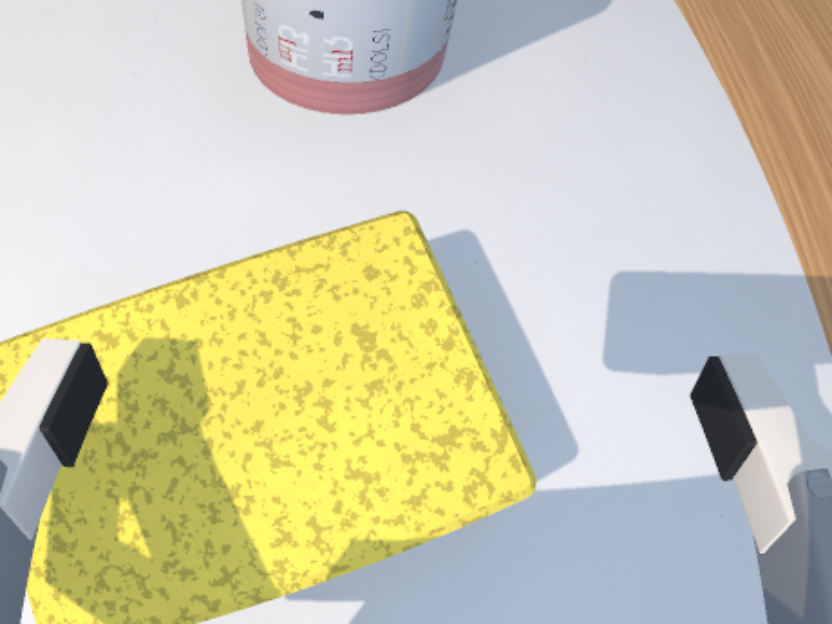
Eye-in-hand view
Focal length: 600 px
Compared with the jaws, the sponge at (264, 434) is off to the left.
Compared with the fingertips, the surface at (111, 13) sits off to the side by 11.4 cm left.
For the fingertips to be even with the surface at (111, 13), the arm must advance 15.3 cm.
